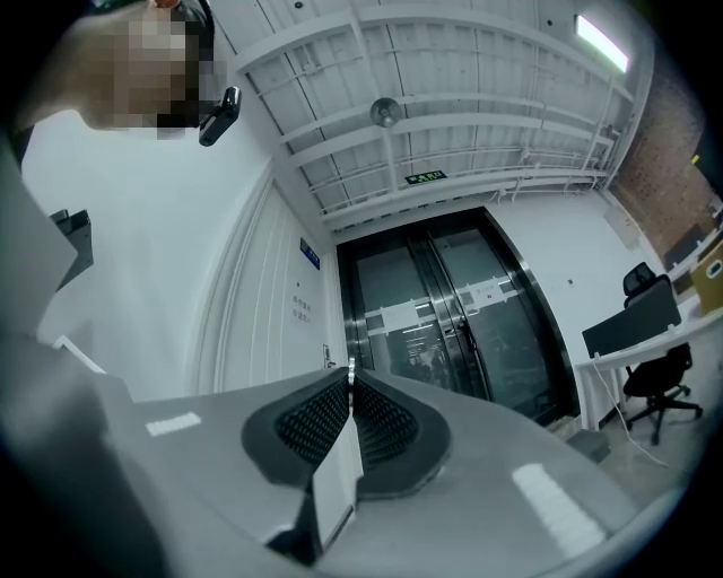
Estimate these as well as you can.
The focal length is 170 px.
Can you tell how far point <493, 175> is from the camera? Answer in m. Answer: About 1.247 meters from the camera.
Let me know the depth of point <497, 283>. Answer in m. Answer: Depth: 1.331 meters.
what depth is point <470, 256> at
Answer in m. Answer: I'd estimate 1.530 meters.
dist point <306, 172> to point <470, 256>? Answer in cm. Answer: That's roughly 175.9 centimeters.
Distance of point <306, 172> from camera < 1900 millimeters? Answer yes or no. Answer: yes
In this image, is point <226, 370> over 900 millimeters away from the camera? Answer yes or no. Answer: no
